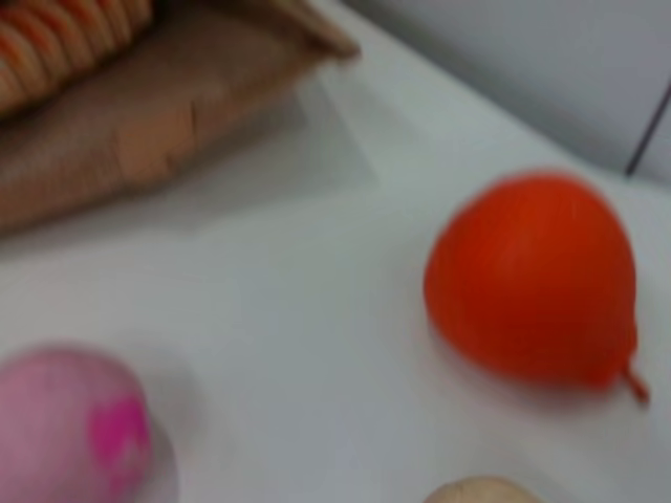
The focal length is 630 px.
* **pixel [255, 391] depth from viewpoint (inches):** 10.4
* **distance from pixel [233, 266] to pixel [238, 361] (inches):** 2.1
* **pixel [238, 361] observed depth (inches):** 10.7
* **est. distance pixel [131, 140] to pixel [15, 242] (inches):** 3.0
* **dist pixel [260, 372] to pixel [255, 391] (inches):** 0.4
